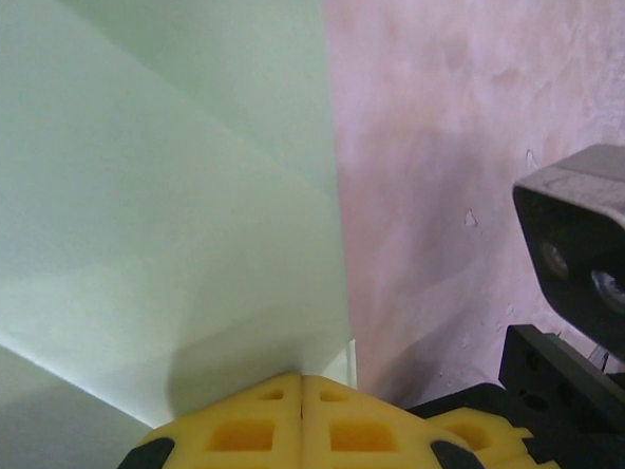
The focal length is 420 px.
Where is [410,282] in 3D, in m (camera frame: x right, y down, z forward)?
(0.029, 0.014, 0.123)

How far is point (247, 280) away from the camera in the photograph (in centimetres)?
7.7

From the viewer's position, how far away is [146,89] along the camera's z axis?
0.06 meters

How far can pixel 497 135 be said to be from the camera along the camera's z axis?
0.14 meters

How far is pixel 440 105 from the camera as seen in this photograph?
11.2 cm

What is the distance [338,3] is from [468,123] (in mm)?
64

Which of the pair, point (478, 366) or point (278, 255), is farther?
point (478, 366)

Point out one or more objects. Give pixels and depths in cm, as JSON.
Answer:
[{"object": "green paper", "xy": [126, 199], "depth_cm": 5.7}]

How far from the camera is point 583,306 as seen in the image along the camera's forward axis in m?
0.10

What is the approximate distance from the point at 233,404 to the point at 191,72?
5.6 cm

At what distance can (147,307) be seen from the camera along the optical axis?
0.06 m

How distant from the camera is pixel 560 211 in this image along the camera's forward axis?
92 mm

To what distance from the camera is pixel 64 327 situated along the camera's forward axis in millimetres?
55

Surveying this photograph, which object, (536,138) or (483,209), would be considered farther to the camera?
(536,138)

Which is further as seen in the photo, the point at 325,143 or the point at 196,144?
the point at 325,143

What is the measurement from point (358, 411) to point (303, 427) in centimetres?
1.1

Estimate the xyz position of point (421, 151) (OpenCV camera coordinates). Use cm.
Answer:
(2.9, -2.2, 11.0)
